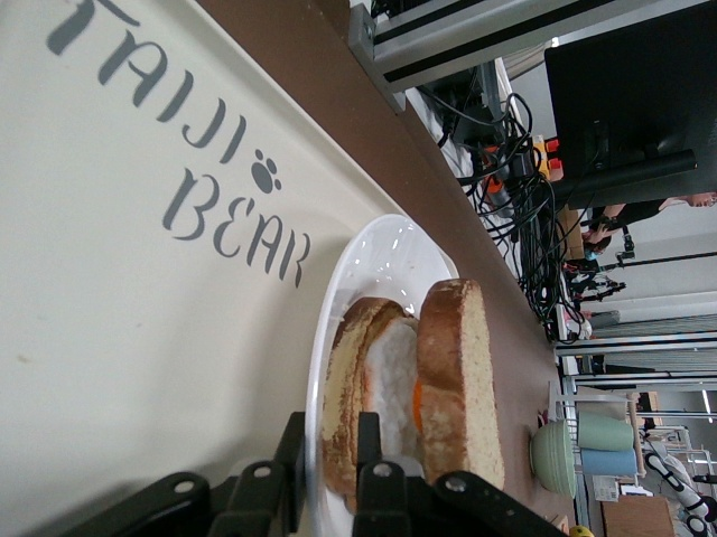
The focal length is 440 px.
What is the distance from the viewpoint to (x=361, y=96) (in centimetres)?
31.4

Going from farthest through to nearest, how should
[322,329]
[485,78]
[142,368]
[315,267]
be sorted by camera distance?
[485,78], [315,267], [322,329], [142,368]

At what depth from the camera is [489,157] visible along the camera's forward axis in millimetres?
598

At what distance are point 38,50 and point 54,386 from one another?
9.1cm

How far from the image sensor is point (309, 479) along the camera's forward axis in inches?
5.48

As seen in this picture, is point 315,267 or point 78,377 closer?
point 78,377

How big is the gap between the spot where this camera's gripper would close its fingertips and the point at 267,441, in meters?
0.030

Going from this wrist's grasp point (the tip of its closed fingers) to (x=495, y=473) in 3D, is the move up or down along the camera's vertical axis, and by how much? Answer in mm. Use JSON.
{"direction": "down", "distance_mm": 30}

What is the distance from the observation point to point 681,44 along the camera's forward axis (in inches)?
26.67

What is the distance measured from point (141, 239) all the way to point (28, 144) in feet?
0.125

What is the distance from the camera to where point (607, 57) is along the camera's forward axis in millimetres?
710

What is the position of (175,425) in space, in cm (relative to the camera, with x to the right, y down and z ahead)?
(-6.0, 4.9, 13.9)

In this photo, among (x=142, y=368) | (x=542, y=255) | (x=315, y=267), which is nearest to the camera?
(x=142, y=368)

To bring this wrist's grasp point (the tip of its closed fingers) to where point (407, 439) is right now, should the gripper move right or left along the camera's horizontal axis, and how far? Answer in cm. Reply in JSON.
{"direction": "right", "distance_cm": 3.0}

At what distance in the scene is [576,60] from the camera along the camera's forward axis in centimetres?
72.0

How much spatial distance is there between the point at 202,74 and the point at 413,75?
7.97 inches

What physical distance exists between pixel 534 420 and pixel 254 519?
2.659 feet

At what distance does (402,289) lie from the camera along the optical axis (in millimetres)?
281

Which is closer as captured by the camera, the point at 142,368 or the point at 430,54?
the point at 142,368

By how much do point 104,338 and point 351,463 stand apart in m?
0.096

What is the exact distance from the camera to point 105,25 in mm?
138

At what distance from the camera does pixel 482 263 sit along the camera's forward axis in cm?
58.8

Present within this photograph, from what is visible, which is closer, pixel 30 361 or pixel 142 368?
pixel 30 361

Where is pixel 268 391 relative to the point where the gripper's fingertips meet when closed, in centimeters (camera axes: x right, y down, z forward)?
(-2.8, -1.4, 1.4)

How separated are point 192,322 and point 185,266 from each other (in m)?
0.020

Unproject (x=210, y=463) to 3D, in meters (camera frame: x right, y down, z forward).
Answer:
(-0.052, 0.065, 0.148)

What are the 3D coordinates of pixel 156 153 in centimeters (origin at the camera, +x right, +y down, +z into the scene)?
(-7.0, -4.1, 14.8)
